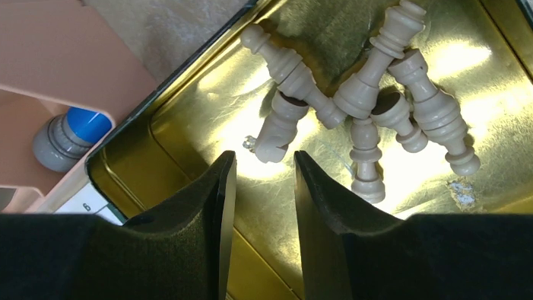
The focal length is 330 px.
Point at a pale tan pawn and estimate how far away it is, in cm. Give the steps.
Location: (438, 116)
Edge pixels: (420, 127), (455, 101)
Span in the image = √((455 - 420)² + (127 - 101)²) = 44 px
Real span ≈ 1.7 cm
Depth = focal length · real span / span in the image = 330 · 1.7 / 44 = 12.8 cm
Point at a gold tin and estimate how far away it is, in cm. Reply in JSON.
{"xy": [483, 44], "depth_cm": 13.0}
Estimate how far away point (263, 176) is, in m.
0.186
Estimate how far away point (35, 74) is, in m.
0.131
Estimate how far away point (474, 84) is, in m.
0.137
